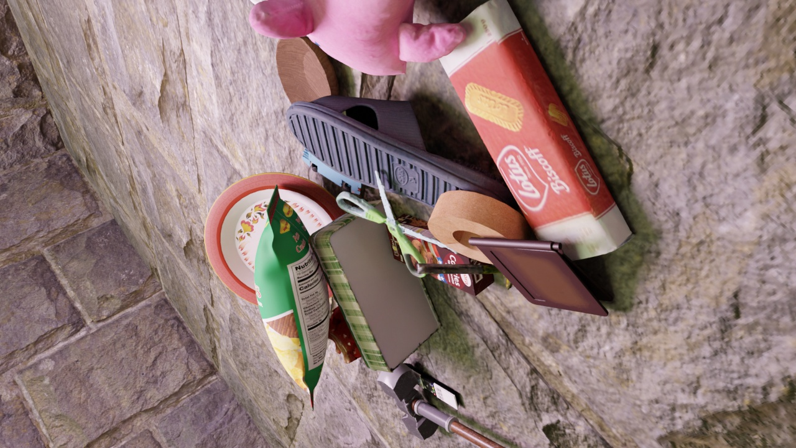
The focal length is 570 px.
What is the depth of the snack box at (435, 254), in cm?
67.4
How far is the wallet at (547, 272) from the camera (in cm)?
51.0
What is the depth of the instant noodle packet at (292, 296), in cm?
75.5
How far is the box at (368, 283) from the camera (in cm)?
74.2
